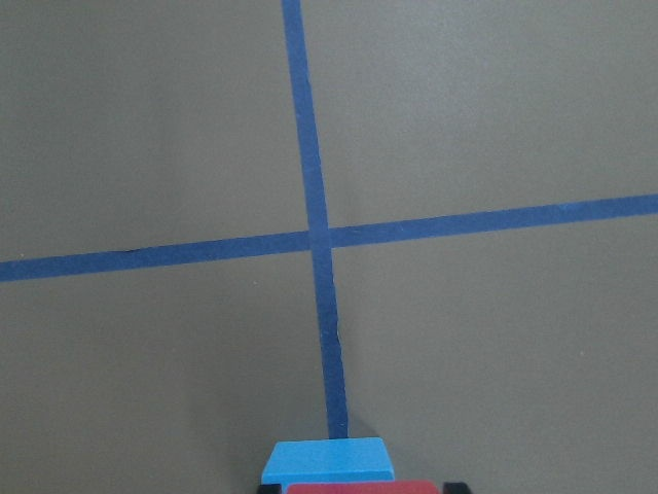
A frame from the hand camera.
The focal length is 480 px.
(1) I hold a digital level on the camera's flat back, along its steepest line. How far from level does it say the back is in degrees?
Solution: 7°
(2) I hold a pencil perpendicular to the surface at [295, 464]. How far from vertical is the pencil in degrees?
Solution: 89°
